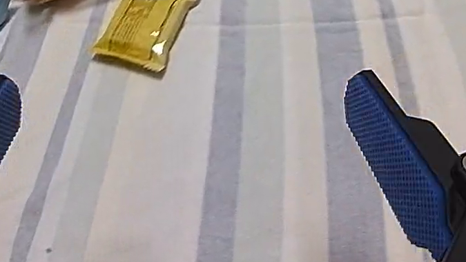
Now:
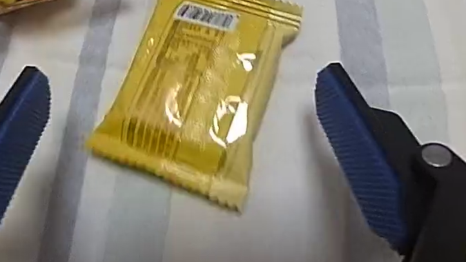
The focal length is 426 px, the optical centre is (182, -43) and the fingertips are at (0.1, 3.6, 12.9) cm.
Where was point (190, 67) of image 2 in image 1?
[139, 15]
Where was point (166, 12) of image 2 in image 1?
out of view
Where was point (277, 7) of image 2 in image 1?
out of view
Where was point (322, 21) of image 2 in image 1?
out of view
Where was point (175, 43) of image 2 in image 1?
[133, 6]
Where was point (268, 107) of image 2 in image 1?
[179, 35]
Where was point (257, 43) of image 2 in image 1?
[171, 4]
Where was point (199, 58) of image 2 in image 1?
[144, 11]
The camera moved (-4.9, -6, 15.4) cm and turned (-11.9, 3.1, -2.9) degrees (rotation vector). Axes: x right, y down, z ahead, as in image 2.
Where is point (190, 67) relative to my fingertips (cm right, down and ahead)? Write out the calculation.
Match in image 1: (139, 15)
Lens distortion: small
Without the rotation = (139, 15) rotated by (11.9, -3.1, 2.9) degrees = (115, -77)
Shift in y = -77 - 67 = -144 px
Pixels from centre = -77 - (-43) = -34 px
Depth = (focal length * move down - pixels from centre * move ahead) / shift = (426 * (-6) - (-34) * 15.4) / (-144) = (-2556 - (-523.6)) / (-144) = -2032.4 / (-144) = 14.1 cm
Right of the camera = (x - centre x) * depth / focal length = (190 - 182) * 14.1 / 426 = 0.3 cm
Down from the camera = (y - centre y) * depth / focal length = (67 - (-43)) * 14.1 / 426 = 3.6 cm
Offset = (right, down, depth) - fingertips = (0.3, 3.6, 14.1) - (0.1, 3.6, 12.9) = (0.2, 0.0, 1.2) cm
Is that point where the fingertips would close? maybe
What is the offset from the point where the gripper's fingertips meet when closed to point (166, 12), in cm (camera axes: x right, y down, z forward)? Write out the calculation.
Match in image 1: out of view, so can't triangulate
Estimated depth ≈ 15.4 cm
Right of the camera = (x - centre x) * depth / focal length = (166 - 182) * 15.4 / 426 = -0.6 cm
Down from the camera = (y - centre y) * depth / focal length = (12 - (-43)) * 15.4 / 426 = 2.0 cm
Offset = (right, down, depth) - fingertips = (-0.6, 2.0, 15.4) - (0.1, 3.6, 12.9) = (-0.7, -1.6, 2.5) cm
Is that point where the fingertips would close? no
